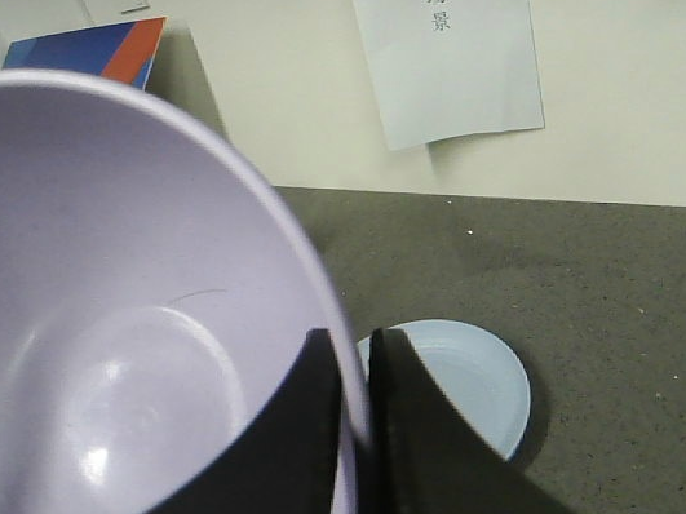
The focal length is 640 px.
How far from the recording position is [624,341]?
63.0cm

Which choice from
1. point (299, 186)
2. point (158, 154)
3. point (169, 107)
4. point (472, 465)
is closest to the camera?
point (472, 465)

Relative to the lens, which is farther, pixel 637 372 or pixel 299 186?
pixel 299 186

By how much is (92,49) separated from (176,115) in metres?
1.153

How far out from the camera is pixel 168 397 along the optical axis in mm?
172

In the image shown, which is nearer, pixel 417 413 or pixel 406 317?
pixel 417 413

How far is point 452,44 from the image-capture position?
772 mm

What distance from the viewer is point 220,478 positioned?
0.240 feet

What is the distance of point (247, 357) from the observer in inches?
6.50

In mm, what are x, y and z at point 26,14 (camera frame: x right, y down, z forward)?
(-630, -484, 1281)

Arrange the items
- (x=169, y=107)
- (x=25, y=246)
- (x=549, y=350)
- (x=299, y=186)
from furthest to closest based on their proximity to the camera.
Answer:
(x=299, y=186) > (x=549, y=350) > (x=25, y=246) > (x=169, y=107)

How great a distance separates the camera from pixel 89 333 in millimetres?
177

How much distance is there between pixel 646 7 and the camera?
654 mm

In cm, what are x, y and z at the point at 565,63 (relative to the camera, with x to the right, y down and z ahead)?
(26.0, -22.6, 74.0)

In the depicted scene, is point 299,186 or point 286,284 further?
point 299,186

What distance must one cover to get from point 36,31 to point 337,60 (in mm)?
738

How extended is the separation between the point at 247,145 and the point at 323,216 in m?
0.233

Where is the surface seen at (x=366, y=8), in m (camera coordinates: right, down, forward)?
(0.028, -0.303, 0.767)

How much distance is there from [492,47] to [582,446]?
0.460 m

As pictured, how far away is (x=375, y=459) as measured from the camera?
9.7cm

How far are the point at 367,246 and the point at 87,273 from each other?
762mm

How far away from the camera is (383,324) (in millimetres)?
769

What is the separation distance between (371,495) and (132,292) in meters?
0.100
